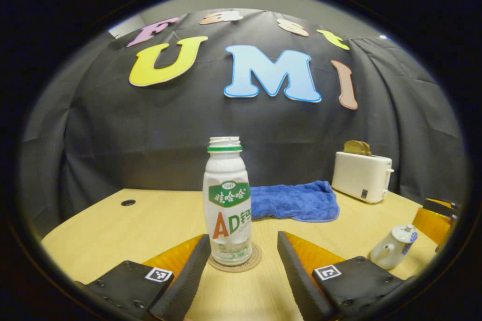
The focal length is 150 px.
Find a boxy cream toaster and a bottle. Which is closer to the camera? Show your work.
Boxy cream toaster: pixel (361, 171), depth ≈ 40.4 cm
Bottle: pixel (226, 187), depth ≈ 16.0 cm
Depths: 16.0 < 40.4
Answer: bottle
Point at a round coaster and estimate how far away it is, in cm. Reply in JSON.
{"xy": [248, 265], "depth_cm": 20.2}
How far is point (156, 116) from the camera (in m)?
0.473
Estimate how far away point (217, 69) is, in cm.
44.9
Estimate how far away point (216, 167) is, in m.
0.160
